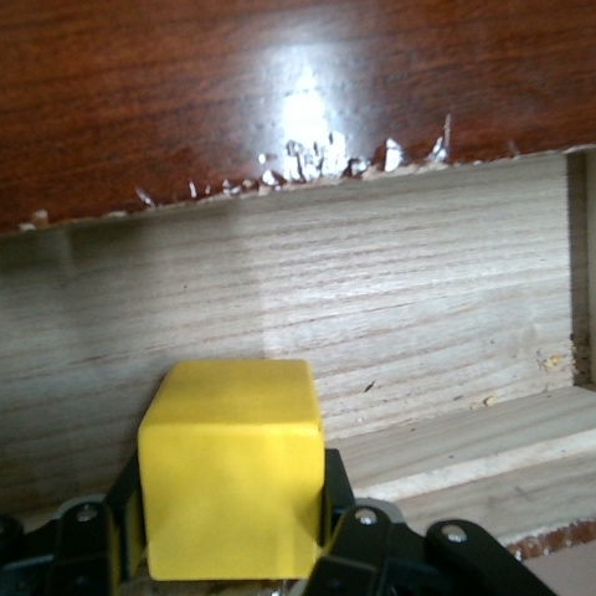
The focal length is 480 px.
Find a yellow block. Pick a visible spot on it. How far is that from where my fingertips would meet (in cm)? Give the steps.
Where the fingertips would meet: at (240, 474), depth ≈ 16.4 cm
Yellow block: at (229, 437), depth ≈ 12.9 cm
Forward = object depth - fingertip depth = 12.9 - 16.4 = -3.5 cm
Right of the fingertips ≈ -0.1 cm
Down from the fingertips ≈ -2.3 cm
Straight-line distance = sqrt(forward^2 + right^2 + down^2) = sqrt((-3.5)^2 + (-0.1)^2 + (-2.3)^2) = 4.2 cm
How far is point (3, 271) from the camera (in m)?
0.173
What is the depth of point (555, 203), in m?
0.212
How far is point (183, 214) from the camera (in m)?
0.182
